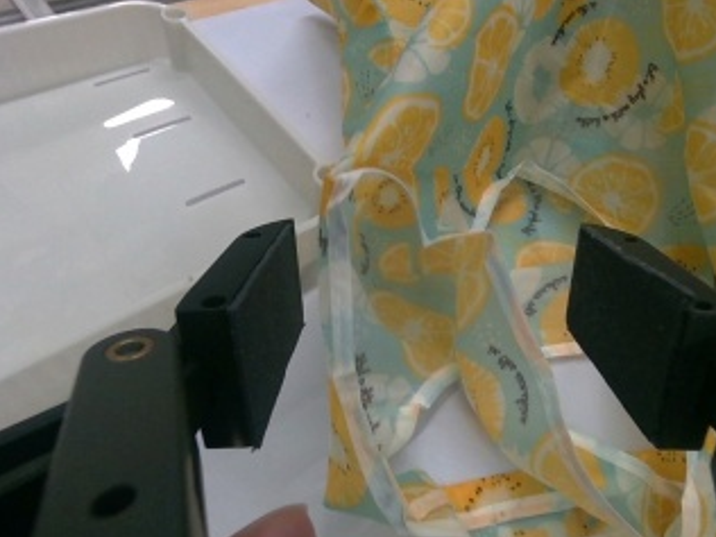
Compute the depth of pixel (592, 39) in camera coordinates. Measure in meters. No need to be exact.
0.26 meters
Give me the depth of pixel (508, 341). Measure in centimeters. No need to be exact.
19 centimeters
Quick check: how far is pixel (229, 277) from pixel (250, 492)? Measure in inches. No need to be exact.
6 inches
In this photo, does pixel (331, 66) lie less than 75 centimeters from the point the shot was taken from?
Yes
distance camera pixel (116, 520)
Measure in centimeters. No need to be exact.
5 centimeters
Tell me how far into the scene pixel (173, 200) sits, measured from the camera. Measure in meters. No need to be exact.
0.28 meters
